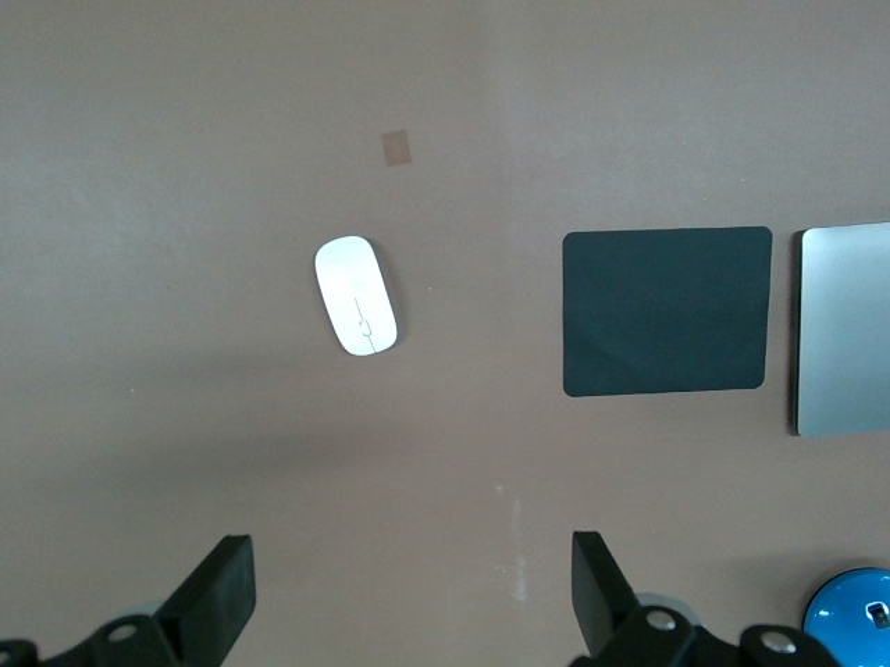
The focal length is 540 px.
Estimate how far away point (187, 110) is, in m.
0.482
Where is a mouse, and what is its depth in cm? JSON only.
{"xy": [348, 270], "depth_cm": 50.7}
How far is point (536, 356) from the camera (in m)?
0.536
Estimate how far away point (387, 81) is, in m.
0.484
